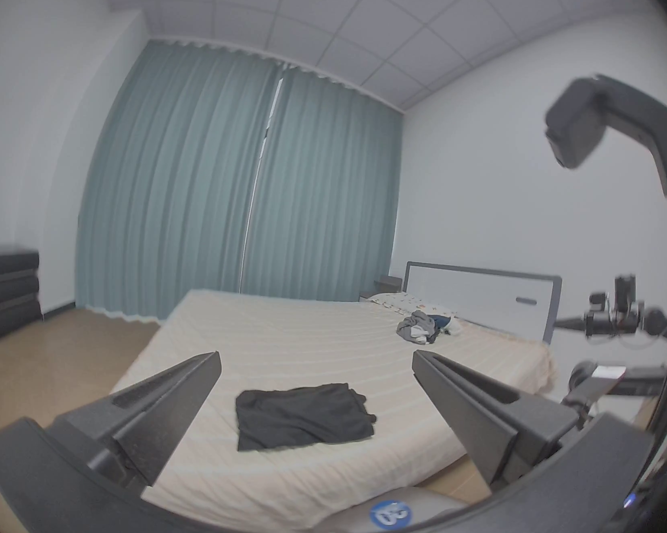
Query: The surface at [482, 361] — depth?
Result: 0.83 m
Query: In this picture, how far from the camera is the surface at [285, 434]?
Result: 0.35 m
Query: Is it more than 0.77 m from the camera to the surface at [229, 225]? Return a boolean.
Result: true
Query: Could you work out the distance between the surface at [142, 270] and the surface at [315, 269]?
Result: 1.64 m
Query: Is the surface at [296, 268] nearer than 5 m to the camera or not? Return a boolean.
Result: true
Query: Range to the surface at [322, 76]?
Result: 1.88 m
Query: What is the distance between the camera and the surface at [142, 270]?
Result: 1.40 m
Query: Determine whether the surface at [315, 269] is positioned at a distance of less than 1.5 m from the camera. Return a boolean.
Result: false
